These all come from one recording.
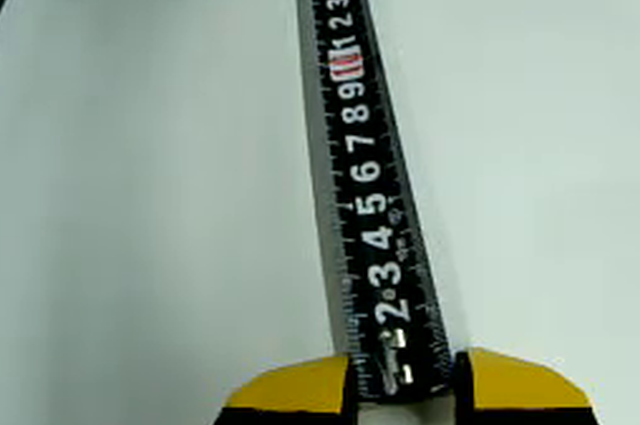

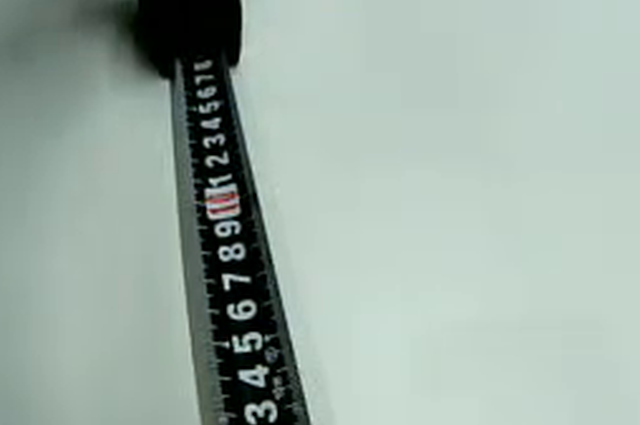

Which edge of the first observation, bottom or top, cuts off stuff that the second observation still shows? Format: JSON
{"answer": "top"}

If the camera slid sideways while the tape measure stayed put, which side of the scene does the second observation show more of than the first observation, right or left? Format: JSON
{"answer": "right"}

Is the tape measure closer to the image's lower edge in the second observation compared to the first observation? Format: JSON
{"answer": "yes"}

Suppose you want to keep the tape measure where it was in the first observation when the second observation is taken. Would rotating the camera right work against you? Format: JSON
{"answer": "yes"}

